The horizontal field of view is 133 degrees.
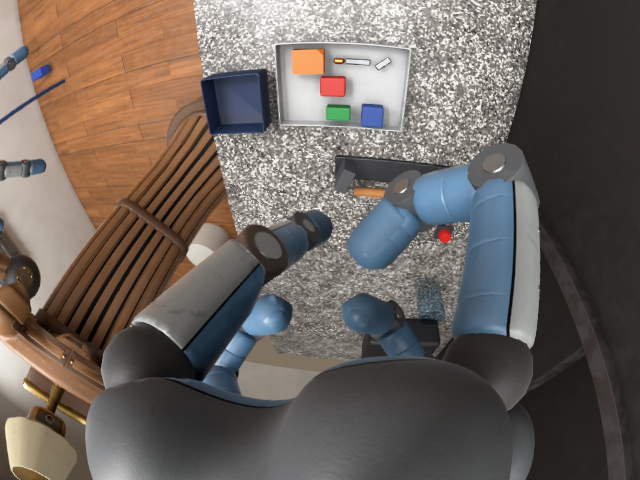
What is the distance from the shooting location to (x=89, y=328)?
605 mm

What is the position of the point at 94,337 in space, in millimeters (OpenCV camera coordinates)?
(-683, 295, 605)

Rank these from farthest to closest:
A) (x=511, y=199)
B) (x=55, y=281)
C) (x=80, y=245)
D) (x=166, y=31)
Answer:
(x=80, y=245) > (x=55, y=281) > (x=166, y=31) > (x=511, y=199)

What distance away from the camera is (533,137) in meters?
0.41

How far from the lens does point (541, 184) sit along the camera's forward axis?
402 millimetres

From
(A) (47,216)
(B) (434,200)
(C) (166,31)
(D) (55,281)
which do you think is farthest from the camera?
(D) (55,281)

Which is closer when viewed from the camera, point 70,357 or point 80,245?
point 70,357

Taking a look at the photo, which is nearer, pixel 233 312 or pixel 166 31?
pixel 233 312

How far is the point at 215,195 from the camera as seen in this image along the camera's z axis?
1.22 meters

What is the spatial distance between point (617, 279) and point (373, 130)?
1.772ft

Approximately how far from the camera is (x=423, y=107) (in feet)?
1.69

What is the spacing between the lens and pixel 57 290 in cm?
58.3

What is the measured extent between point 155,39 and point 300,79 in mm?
1389

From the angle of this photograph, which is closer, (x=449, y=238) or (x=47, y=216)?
(x=449, y=238)

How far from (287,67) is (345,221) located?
42.9cm

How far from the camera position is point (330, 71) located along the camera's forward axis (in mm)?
486

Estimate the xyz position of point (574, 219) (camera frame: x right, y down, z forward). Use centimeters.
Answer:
(41.0, -3.3, 31.1)

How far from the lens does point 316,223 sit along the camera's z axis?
0.483 ft

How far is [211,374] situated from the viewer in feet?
0.45

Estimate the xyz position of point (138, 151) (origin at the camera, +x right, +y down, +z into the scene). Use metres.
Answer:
(-1.345, -0.656, 1.673)

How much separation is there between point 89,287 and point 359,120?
942 mm

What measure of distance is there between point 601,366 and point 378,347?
2.829 feet

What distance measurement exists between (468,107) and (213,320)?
2.075ft
